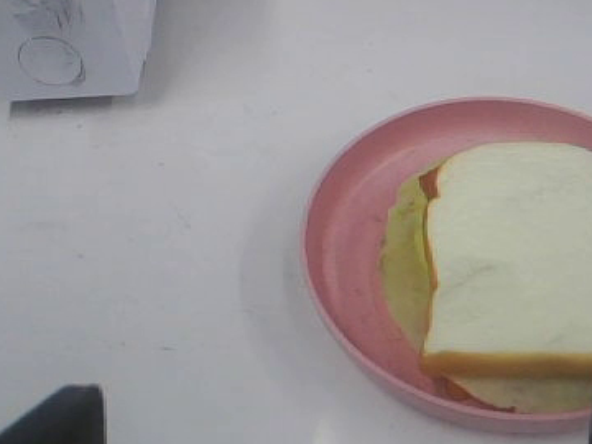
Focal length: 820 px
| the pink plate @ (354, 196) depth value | 0.46 metres |
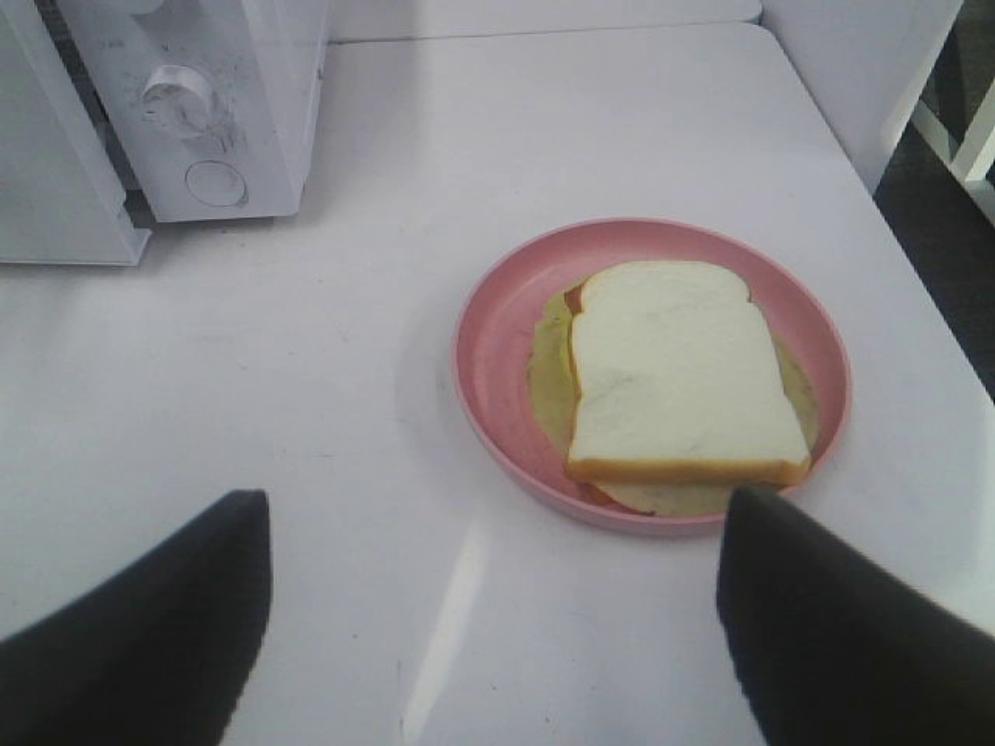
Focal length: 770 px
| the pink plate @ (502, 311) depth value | 0.46 metres |
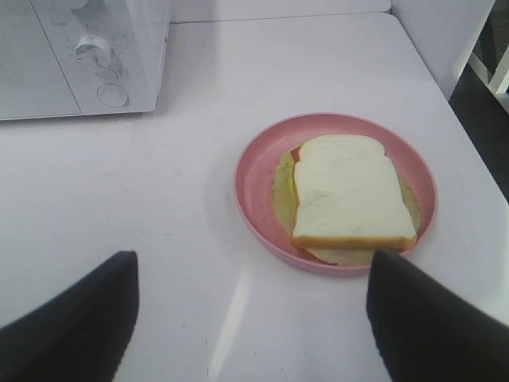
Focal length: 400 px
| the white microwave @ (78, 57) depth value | 0.43 metres |
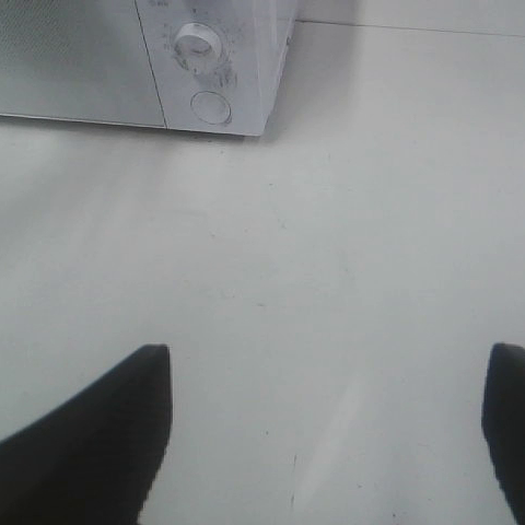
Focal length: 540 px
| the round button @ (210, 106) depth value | 0.50 metres |
